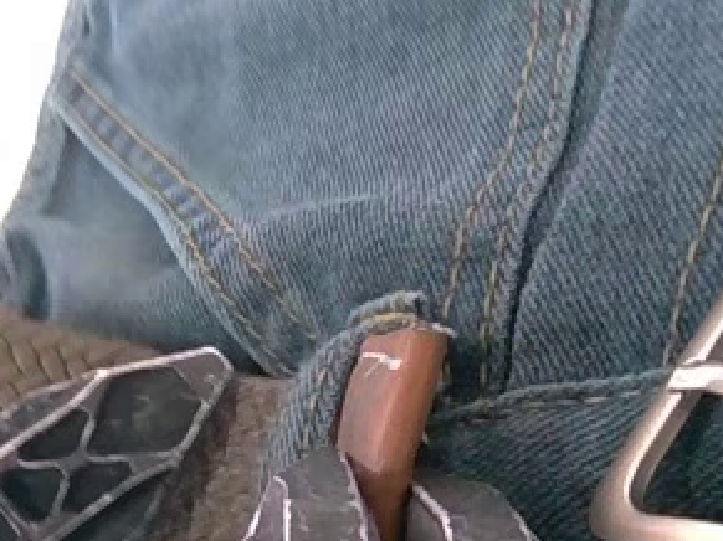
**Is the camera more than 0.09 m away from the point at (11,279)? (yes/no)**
Yes

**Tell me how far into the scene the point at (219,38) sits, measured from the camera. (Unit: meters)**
0.204

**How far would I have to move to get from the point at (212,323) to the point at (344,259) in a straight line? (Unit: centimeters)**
3.0

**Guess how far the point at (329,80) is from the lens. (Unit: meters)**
0.173

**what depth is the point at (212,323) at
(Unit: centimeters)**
16.3

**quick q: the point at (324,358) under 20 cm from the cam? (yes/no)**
Yes

